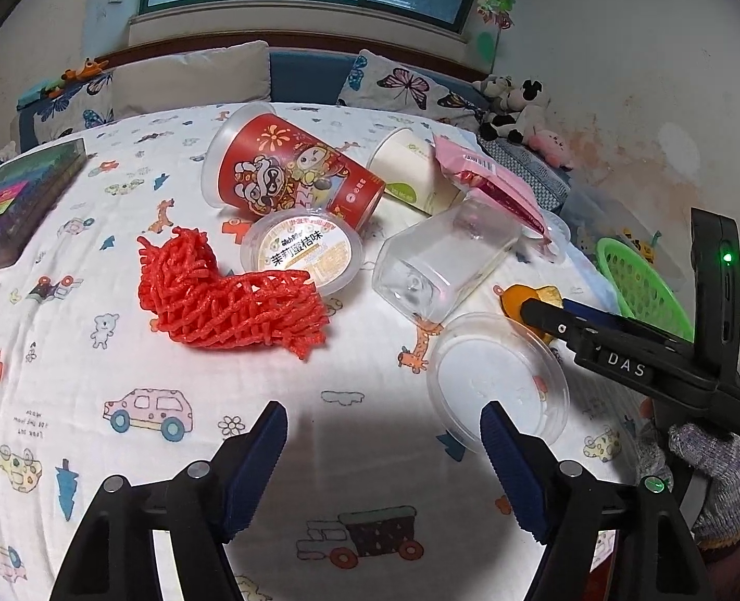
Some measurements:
In this image, the depth of the spot at pixel (138,172) is roughly 26.8 cm.
Of the spot at pixel (480,104) and the spot at pixel (612,310), the shallower in depth is the spot at pixel (612,310).
Subtracting the depth of the spot at pixel (283,371) from that of the spot at pixel (266,203) gives 3.9 cm.
The spot at pixel (138,172) and the spot at pixel (480,104) sit about 143.8 cm from each other.
From where the picture was taken, the spot at pixel (317,337) is about 16.3 cm away.
